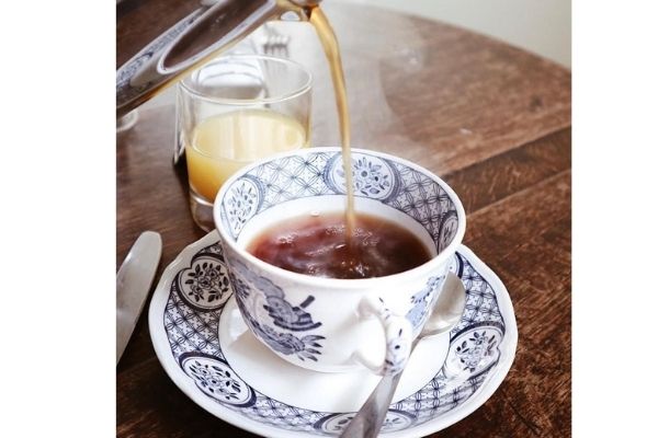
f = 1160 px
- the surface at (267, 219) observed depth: 52.1 centimetres
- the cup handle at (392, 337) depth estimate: 42.5 centimetres
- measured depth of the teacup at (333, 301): 44.2 centimetres
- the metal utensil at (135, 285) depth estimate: 51.8 centimetres
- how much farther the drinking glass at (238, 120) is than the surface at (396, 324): 17.6 centimetres
